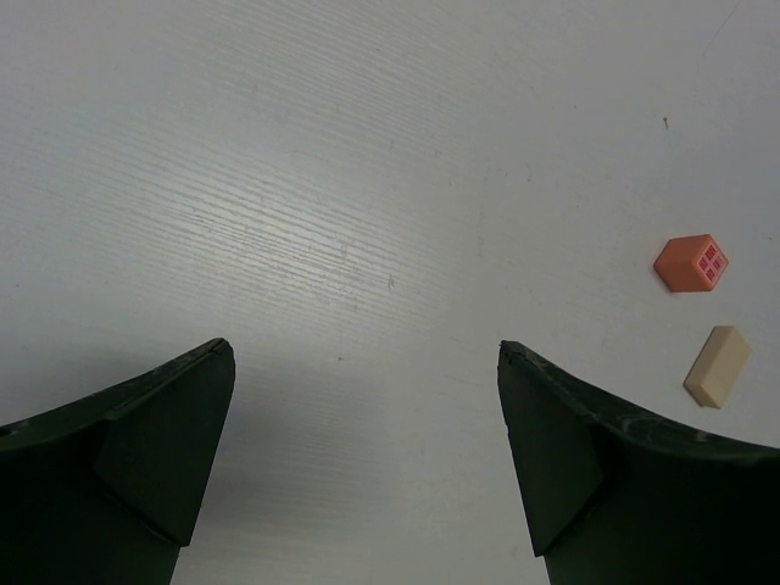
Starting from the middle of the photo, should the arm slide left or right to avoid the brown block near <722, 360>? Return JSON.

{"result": "left"}

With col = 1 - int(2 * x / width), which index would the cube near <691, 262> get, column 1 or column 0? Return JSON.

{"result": "column 0"}

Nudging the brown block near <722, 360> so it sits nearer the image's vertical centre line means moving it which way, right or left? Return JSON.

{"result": "left"}

